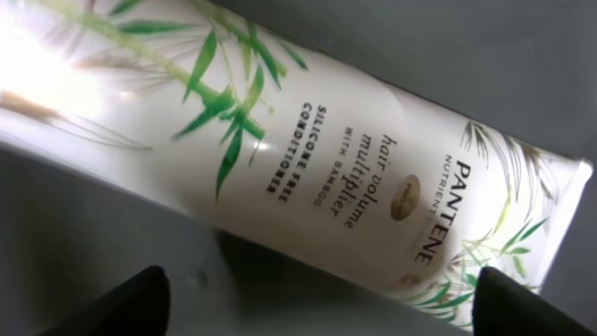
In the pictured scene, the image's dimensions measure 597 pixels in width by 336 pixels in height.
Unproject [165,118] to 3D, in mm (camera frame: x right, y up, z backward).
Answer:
(-28, 11, -79)

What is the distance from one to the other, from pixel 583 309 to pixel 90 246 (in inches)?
7.64

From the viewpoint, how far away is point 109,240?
12.1cm

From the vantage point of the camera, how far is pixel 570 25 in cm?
13.9

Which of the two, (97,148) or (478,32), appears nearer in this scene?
(97,148)

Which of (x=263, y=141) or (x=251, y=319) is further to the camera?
(x=251, y=319)

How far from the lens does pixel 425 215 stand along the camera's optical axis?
0.330ft

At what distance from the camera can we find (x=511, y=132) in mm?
141

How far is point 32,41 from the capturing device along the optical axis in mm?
71

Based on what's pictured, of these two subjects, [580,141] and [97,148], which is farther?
[580,141]

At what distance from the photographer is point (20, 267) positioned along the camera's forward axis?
0.118 metres

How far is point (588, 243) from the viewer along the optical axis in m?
0.150

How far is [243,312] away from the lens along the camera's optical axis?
0.129 meters

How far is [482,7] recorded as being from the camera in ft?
0.437

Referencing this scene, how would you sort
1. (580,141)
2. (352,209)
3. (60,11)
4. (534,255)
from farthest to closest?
(580,141) > (534,255) > (352,209) > (60,11)

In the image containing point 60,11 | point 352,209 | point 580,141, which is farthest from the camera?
point 580,141

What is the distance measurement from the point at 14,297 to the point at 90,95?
0.083 metres

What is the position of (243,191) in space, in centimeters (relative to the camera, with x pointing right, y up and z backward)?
(-1.3, -0.5, -8.8)

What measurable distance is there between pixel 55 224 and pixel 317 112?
9.0cm

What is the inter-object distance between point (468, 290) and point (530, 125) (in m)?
0.073

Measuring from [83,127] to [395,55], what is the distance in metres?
0.100

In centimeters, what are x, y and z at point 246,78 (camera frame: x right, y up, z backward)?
(-1.2, 2.0, -8.4)

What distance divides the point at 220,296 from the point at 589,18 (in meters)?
0.177
